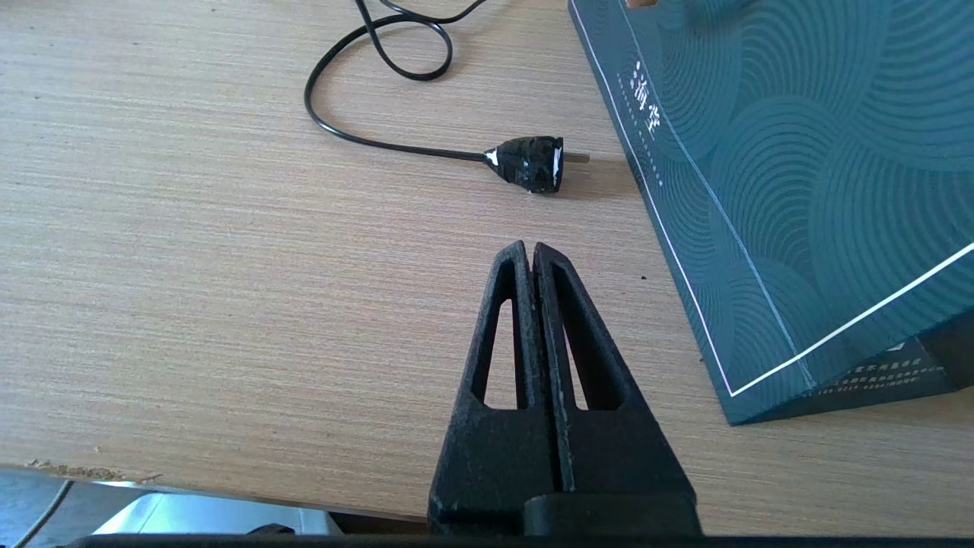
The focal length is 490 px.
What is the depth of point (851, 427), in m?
0.22
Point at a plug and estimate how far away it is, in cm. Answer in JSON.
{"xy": [529, 158], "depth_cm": 25.9}
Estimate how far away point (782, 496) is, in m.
0.21
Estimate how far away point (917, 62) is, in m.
0.12
